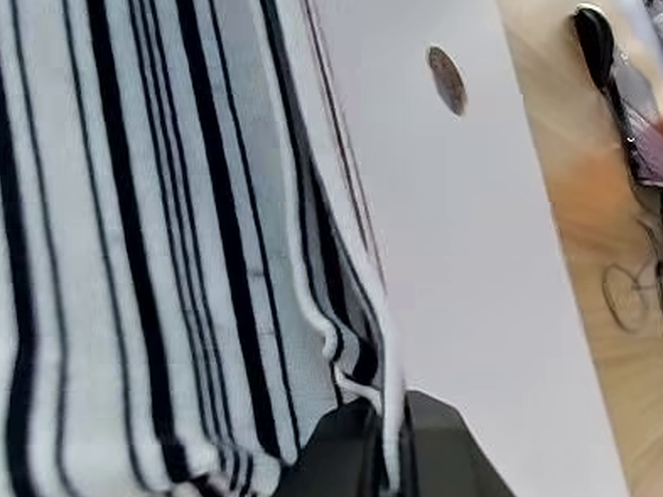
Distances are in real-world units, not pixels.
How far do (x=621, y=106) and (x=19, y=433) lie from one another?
2.380ft

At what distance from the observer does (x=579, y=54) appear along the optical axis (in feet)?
2.04

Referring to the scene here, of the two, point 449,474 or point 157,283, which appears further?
point 157,283

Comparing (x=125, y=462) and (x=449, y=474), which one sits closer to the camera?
(x=449, y=474)

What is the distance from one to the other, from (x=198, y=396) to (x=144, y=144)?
7.2cm

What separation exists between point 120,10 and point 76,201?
59 mm

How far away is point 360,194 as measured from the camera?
0.759 feet

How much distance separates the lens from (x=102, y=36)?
0.546ft

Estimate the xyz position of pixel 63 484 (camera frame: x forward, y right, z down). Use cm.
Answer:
(12.2, -6.2, 5.5)

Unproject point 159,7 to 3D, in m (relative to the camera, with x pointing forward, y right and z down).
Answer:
(0.176, -0.049, -0.069)

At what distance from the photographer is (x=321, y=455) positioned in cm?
7.2

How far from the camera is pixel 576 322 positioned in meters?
0.35

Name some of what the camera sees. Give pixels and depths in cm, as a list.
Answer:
- T-shirt (80, 209): 14.7 cm

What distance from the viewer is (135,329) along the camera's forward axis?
0.461 feet

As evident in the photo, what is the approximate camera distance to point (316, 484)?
2.63 inches

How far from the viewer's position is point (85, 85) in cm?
16.0

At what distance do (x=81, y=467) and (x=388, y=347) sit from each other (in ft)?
0.27

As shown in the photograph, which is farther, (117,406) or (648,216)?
(648,216)
